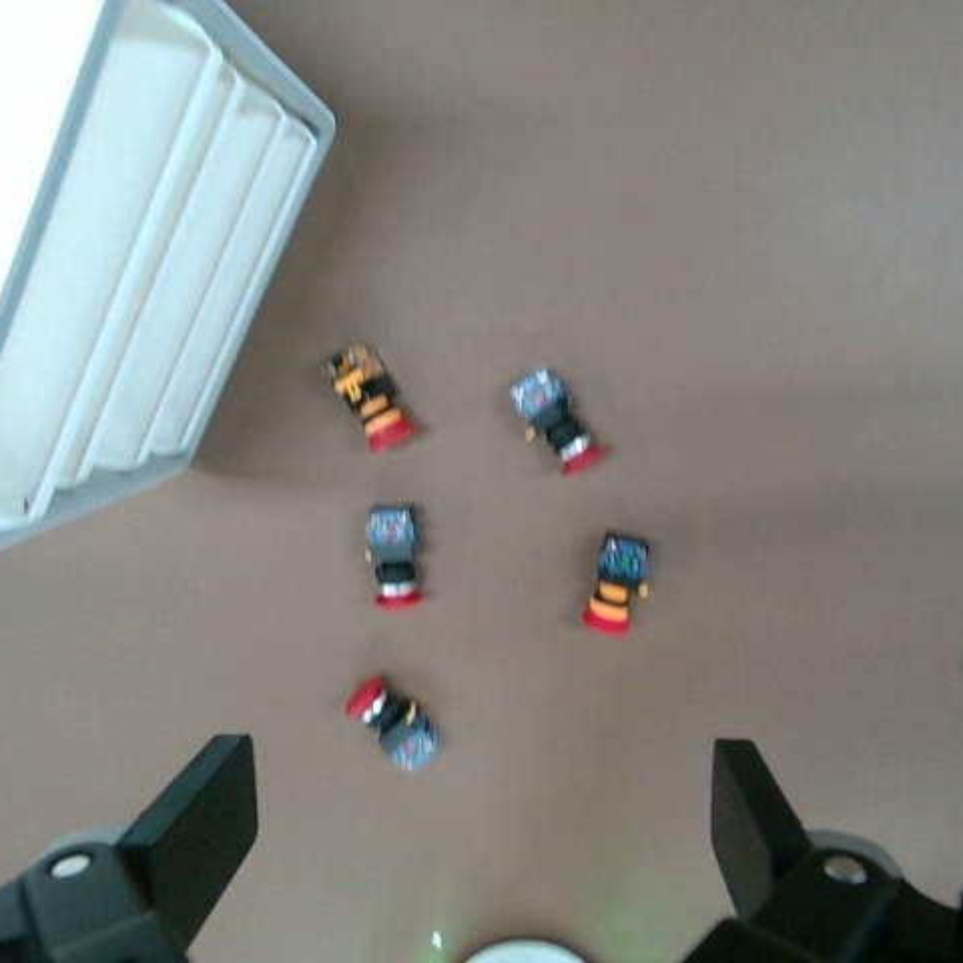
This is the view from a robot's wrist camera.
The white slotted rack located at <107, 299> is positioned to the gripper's left.
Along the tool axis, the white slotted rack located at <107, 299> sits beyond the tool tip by 9.6 inches.
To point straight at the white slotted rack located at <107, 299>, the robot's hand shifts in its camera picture up.
